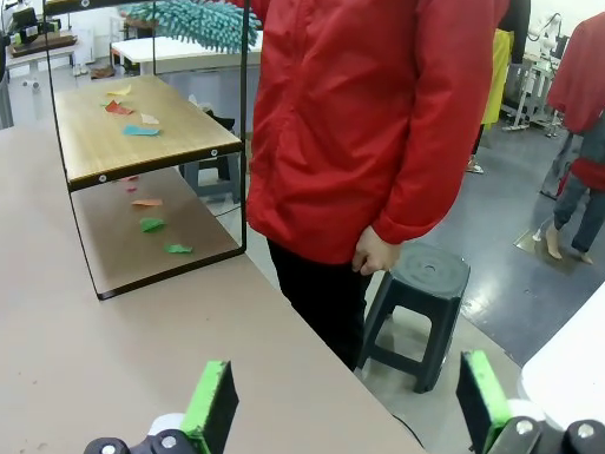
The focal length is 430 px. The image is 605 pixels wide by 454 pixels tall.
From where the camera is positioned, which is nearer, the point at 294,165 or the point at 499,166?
the point at 294,165

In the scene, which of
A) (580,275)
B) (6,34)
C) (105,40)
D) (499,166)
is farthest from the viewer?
(105,40)

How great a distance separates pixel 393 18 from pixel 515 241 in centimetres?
206.1

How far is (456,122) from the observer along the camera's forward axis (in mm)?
568

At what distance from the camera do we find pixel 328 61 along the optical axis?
59.6cm

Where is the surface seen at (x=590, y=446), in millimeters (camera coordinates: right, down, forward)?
(68, 52, 74)

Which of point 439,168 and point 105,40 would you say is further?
point 105,40

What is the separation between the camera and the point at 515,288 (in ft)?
6.190

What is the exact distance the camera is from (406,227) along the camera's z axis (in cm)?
66.4

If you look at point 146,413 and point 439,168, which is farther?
point 439,168

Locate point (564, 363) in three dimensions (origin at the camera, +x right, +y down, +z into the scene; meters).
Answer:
(0.326, 0.170, 0.440)

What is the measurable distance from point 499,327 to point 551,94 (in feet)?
4.079

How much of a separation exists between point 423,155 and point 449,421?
3.355ft

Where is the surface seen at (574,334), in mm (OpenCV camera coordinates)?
(372, 145, 484)

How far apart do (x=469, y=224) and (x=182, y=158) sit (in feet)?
7.173

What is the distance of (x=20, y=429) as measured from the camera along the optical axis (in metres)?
0.315

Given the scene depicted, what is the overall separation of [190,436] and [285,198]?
25.56 inches

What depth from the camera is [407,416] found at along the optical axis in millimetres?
1255

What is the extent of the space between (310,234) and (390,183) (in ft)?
0.544

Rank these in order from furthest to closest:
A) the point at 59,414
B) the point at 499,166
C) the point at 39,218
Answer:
1. the point at 499,166
2. the point at 39,218
3. the point at 59,414

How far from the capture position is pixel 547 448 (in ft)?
0.270

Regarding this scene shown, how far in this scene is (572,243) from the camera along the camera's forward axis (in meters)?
2.128

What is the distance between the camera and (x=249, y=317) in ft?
1.569
